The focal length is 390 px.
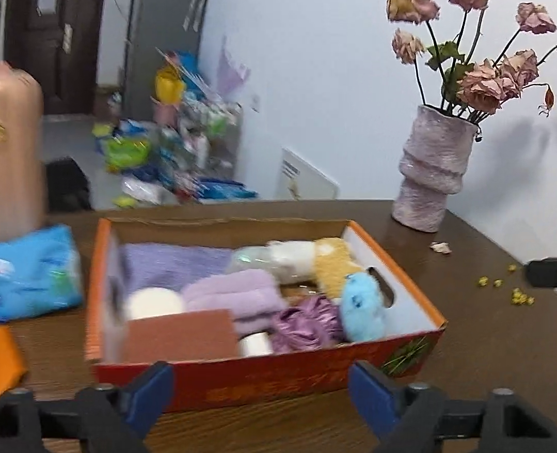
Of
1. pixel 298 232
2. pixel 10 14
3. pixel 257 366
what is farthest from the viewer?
pixel 10 14

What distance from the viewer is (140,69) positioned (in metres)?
2.652

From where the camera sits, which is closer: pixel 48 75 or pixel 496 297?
pixel 496 297

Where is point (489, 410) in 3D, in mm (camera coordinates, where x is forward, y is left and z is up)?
(78, -54, -44)

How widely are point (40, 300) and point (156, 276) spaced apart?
13.2 cm

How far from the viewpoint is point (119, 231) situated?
1.412 ft

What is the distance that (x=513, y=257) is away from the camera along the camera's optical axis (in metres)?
0.741

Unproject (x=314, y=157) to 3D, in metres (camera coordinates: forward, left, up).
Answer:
(1.501, -0.140, 0.271)

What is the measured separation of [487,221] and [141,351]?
0.814 metres

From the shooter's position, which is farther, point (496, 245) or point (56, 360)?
point (496, 245)

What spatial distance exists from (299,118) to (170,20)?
1.727 meters

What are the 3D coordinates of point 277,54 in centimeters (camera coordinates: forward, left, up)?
(170.5, -0.3, 81.8)

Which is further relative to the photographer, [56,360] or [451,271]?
[451,271]

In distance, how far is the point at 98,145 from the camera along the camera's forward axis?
289.9 cm

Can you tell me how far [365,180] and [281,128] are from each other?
24.00 inches

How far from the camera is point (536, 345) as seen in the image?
0.467 m

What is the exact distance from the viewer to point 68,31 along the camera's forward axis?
3506mm

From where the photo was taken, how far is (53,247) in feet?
1.210

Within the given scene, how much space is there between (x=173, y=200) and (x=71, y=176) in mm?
1315

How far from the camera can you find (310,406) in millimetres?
322

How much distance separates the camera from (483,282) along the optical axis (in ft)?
1.947

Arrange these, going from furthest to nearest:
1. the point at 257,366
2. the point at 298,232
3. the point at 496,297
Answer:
the point at 496,297
the point at 298,232
the point at 257,366

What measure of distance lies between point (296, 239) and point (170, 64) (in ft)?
8.258
